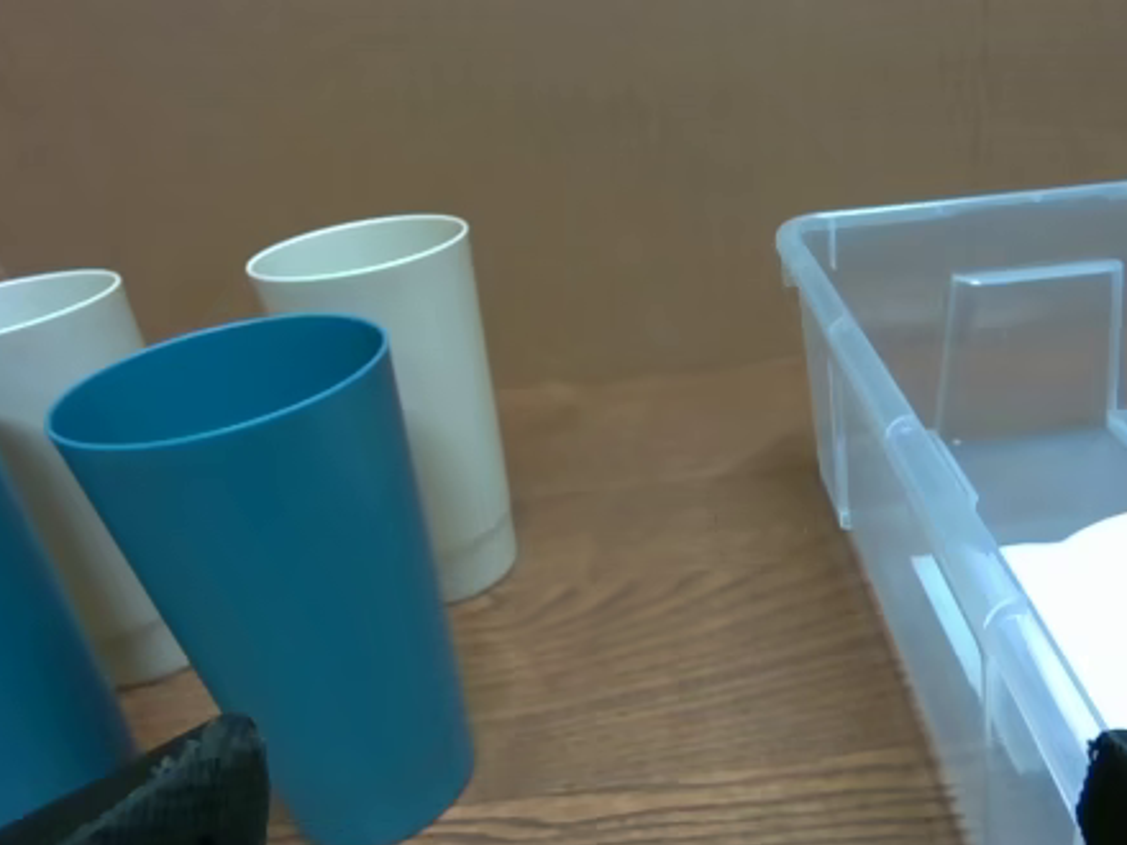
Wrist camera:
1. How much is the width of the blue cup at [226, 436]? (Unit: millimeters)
The blue cup at [226, 436] has a width of 77 mm.
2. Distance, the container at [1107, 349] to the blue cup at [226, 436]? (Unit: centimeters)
A string stretched from the container at [1107, 349] to the blue cup at [226, 436] would measure 43.1 cm.
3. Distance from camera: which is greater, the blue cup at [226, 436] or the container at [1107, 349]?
As for the blue cup at [226, 436] and the container at [1107, 349], the farther away is the container.
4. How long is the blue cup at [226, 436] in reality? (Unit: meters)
In the real world, the longest dimension of the blue cup at [226, 436] is about 0.179 m.
